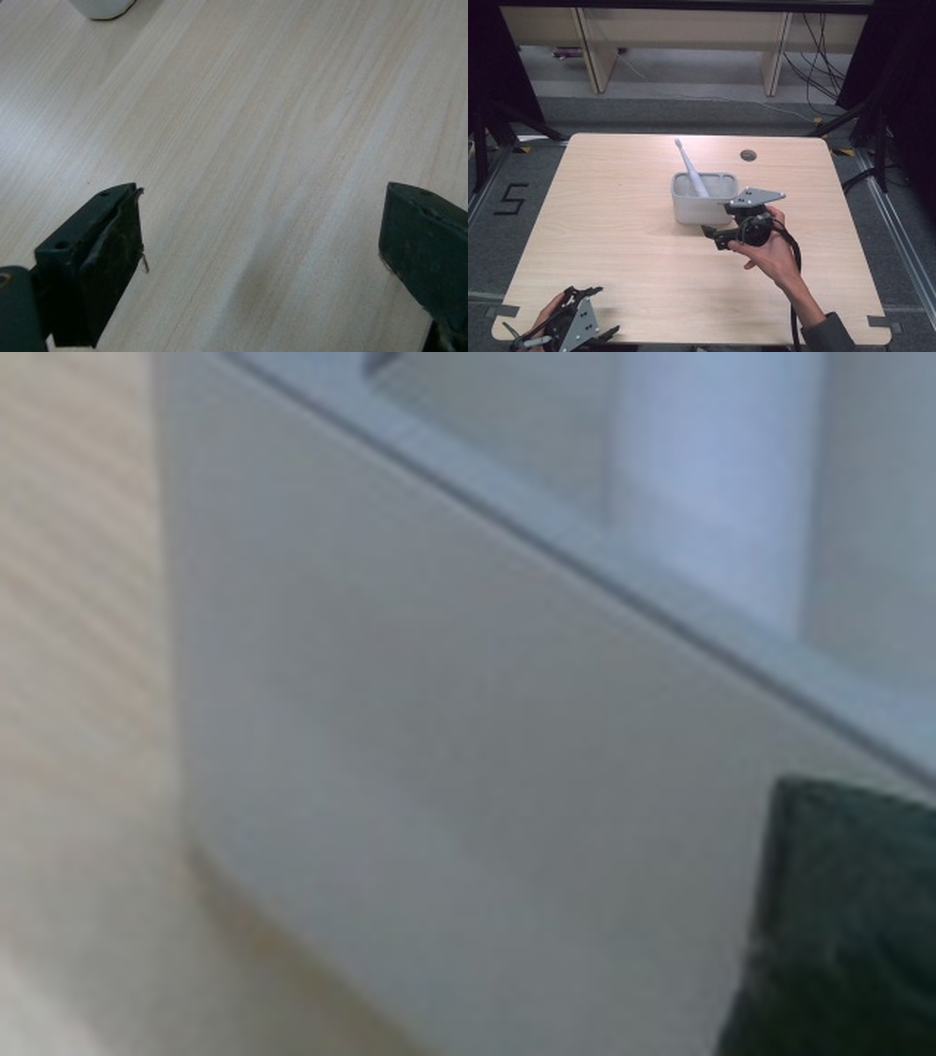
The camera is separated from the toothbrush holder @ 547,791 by 0.187 meters.
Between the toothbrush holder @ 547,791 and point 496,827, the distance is 0.014 meters.
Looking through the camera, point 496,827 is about 0.199 meters away.
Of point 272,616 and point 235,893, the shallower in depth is point 272,616.
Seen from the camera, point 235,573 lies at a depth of 0.206 meters.
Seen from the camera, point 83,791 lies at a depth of 0.277 meters.
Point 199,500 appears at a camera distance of 0.202 meters.
